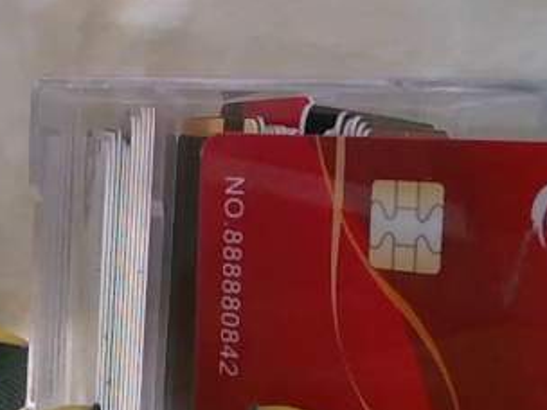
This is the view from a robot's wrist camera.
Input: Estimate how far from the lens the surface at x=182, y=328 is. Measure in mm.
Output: approx. 128 mm
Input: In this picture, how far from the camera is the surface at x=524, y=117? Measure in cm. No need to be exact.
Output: approx. 16 cm
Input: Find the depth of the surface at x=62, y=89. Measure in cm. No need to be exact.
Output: approx. 19 cm
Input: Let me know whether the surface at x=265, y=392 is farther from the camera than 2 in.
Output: yes
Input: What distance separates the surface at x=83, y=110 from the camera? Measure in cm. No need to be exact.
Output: approx. 19 cm
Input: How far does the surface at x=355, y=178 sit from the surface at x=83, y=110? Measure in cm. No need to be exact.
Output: approx. 12 cm
